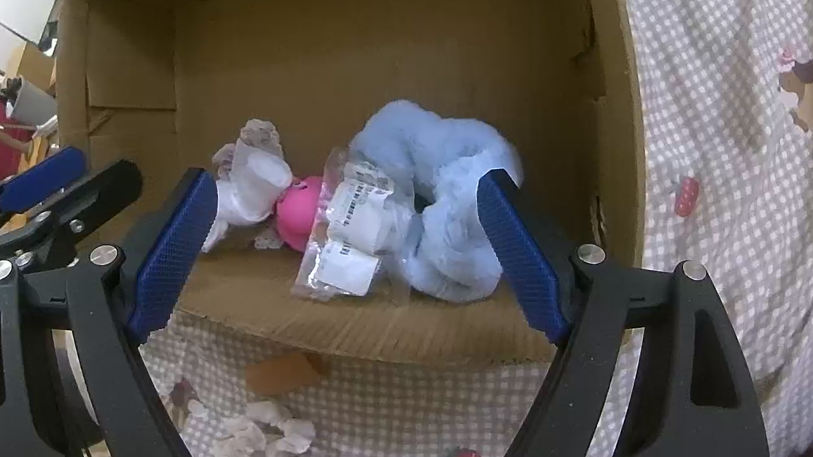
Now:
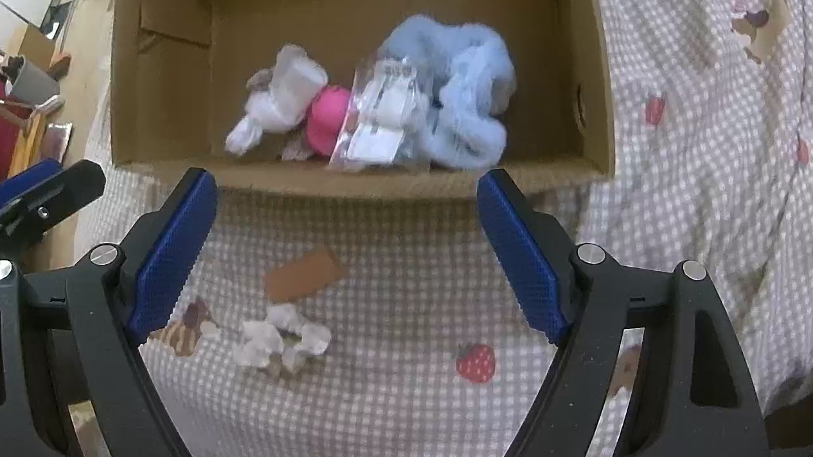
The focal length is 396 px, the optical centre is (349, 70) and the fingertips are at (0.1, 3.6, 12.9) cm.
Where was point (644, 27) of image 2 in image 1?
[679, 86]
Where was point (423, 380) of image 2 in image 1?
out of view
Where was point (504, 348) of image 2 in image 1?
[493, 453]
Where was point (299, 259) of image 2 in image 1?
[279, 356]
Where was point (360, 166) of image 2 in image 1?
[329, 294]
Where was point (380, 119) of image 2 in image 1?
[352, 239]
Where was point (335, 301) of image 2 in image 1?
[318, 399]
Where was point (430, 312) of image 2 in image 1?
[417, 418]
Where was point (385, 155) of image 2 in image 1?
[358, 285]
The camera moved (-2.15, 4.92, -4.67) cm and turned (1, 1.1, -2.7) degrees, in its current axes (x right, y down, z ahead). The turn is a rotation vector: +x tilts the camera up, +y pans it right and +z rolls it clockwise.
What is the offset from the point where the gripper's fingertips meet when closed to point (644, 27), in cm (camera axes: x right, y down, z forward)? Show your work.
Match in image 1: (679, 86)
Lens distortion: too large to triangulate
Estimated depth ≈ 20.8 cm
Right of the camera ≈ 19.6 cm
Down from the camera ≈ -2.9 cm
From the fingertips = (right, down, depth) - fingertips = (19.6, -2.9, 20.8) - (0.1, 3.6, 12.9) = (19.5, -6.5, 7.9) cm
Would the fingertips close on that exact spot? no
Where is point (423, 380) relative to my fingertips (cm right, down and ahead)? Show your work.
Match in image 1: out of view, so can't triangulate
Estimated depth ≈ 16.5 cm
Right of the camera ≈ 4.1 cm
Down from the camera ≈ 17.0 cm
From the fingertips = (right, down, depth) - fingertips = (4.1, 17.0, 16.5) - (0.1, 3.6, 12.9) = (4.0, 13.4, 3.6) cm
Would the fingertips close on that exact spot? no
